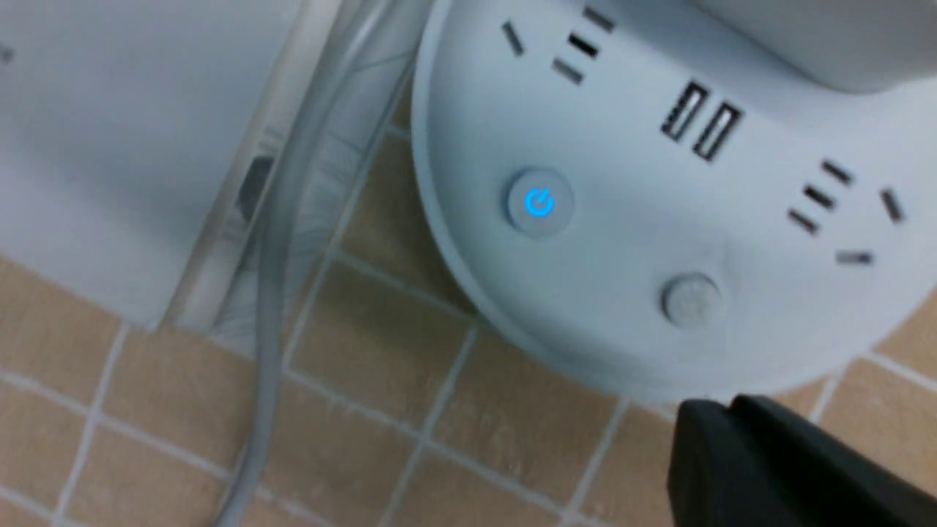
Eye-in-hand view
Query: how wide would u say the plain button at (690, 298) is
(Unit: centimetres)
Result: Probably around 1.3 cm.
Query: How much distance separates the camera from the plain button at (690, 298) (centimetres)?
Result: 15.3 cm, roughly.
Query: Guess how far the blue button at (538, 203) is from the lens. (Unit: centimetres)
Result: The blue button at (538, 203) sits about 15.2 cm away.
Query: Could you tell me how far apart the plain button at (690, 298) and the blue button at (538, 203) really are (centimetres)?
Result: About 4.1 cm.
